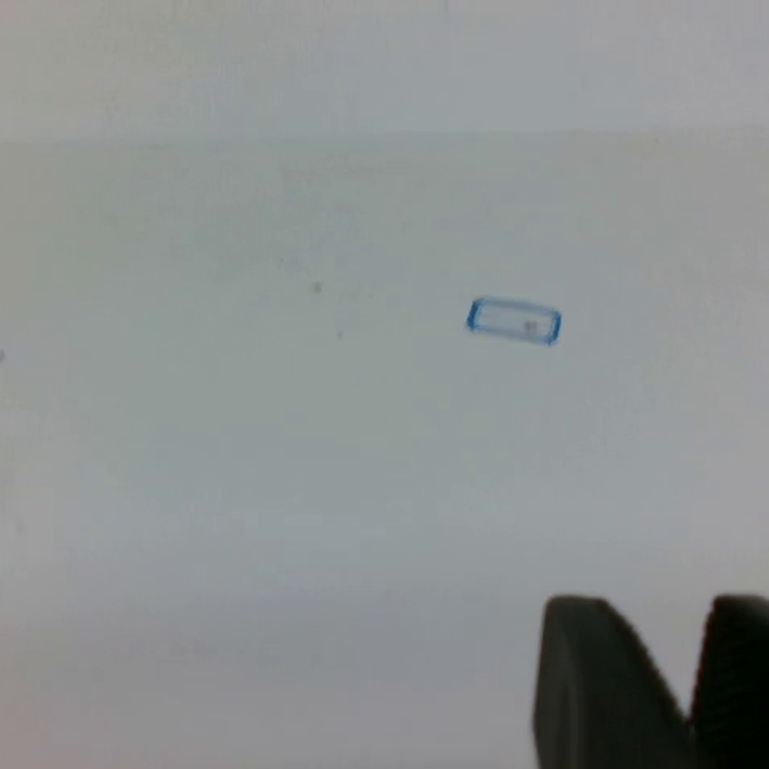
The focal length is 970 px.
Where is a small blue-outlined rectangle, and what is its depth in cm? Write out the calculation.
Position in the image: (513, 319)
Opposite edges: (470, 311), (559, 327)
Size in the image = sqrt((559 - 470)**2 + (327 - 311)**2) = 90 px
True size ~ 3.9 cm
Distance = focal length * true size / size in the image = 970 * 3.9 / 90 = 42.0 cm
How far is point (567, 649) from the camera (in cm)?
10.1
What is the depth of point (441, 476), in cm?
36.8
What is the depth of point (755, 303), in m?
0.434
